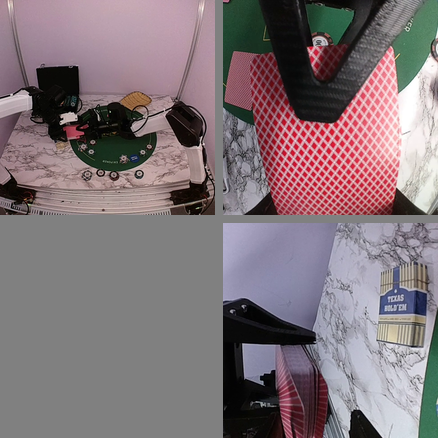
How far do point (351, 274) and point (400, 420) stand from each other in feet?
0.92

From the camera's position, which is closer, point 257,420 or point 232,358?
point 257,420

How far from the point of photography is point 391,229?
246 millimetres

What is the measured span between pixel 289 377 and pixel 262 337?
40 millimetres

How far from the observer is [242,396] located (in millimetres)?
163

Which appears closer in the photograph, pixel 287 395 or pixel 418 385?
pixel 287 395

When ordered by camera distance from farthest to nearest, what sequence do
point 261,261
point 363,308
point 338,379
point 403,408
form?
1. point 261,261
2. point 338,379
3. point 363,308
4. point 403,408

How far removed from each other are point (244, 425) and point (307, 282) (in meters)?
0.48

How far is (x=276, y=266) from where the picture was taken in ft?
1.67

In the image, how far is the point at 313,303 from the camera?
0.60 meters

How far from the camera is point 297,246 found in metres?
0.49

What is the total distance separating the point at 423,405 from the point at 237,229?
0.55m

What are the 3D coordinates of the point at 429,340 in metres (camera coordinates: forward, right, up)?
(0.182, 0.103, -0.011)

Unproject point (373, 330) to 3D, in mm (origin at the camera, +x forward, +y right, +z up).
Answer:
(286, 65, -1)

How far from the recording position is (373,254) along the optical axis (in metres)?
0.29

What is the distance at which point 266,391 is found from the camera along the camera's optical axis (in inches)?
7.00

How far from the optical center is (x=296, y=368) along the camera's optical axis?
9.9 centimetres

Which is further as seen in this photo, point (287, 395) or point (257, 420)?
point (257, 420)

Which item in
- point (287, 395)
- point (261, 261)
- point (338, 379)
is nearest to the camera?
point (287, 395)

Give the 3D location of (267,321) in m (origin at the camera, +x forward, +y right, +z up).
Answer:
(0.153, -0.052, 0.007)

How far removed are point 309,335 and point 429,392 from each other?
13.4cm

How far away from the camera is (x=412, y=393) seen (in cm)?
19.6

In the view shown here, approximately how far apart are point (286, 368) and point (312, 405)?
0.99 inches
